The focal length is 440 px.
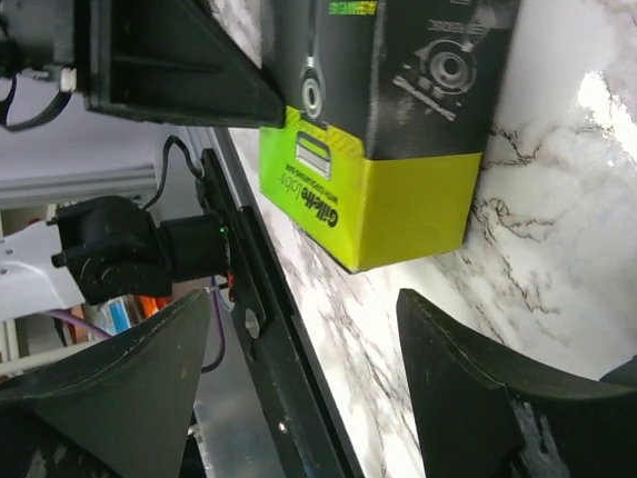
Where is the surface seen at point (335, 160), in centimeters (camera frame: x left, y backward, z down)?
(-0.6, -16.7, -3.0)

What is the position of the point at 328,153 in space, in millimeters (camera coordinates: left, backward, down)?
(-4, -171, -33)

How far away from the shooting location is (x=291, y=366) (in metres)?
0.374

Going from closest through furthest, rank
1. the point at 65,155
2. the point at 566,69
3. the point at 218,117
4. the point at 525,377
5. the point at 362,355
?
the point at 525,377, the point at 566,69, the point at 218,117, the point at 362,355, the point at 65,155

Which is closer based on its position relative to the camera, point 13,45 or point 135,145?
point 13,45

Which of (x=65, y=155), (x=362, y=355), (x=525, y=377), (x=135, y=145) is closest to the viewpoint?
(x=525, y=377)

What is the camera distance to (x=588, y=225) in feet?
0.463

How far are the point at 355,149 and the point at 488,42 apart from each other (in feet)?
0.191

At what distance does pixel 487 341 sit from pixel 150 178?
716 mm

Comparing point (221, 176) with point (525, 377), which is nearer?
point (525, 377)

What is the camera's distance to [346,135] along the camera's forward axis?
15.8 cm

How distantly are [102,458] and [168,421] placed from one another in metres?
0.032

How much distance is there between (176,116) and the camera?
0.205 meters

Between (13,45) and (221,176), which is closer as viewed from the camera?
(13,45)

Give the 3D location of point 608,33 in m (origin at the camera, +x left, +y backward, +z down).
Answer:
(-0.086, -0.127, -0.060)

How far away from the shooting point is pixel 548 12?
141 millimetres

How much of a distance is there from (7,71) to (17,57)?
1.7cm

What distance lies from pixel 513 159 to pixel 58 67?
0.197 m

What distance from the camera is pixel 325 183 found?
0.176 metres

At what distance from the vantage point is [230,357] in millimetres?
526

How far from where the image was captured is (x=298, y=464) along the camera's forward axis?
0.391m

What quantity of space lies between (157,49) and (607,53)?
0.181 metres

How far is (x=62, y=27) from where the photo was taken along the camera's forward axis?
0.627 feet
